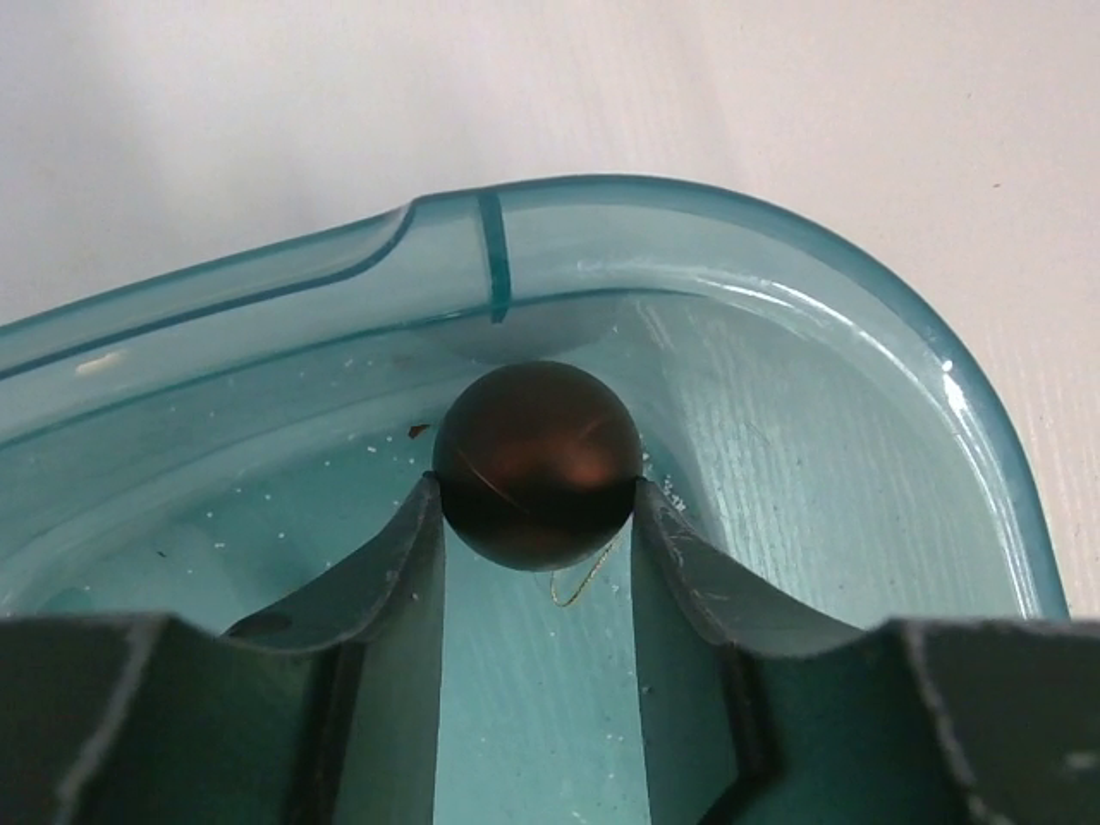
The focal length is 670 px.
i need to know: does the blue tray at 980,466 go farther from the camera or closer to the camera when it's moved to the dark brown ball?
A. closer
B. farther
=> A
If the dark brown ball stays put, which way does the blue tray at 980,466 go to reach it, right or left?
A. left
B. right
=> A
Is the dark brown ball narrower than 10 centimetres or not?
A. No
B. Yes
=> B
